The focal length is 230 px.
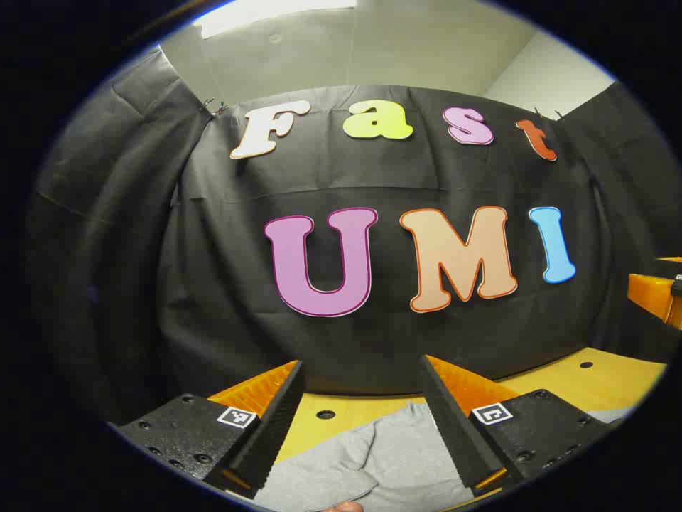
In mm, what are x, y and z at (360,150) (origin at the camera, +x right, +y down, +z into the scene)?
(55, -378, 645)

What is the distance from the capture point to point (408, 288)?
22.71 inches

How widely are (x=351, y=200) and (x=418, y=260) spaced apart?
0.854 feet

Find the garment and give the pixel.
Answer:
(374, 462)

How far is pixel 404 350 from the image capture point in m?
0.57

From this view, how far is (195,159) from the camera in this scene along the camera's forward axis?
657 mm

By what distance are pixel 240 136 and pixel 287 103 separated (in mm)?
261

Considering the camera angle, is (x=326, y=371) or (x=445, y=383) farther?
(x=326, y=371)

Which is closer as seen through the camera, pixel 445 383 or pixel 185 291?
pixel 445 383

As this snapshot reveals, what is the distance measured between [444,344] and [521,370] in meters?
0.31

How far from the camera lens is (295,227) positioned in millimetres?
615

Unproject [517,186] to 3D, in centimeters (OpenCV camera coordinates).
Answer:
(59.9, -27.8, 57.4)

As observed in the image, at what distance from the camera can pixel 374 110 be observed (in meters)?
0.70

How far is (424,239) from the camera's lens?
0.58 metres

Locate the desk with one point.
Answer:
[609,380]

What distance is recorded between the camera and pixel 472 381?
3.48 inches

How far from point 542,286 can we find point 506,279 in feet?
0.52

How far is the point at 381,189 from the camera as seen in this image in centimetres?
61.3
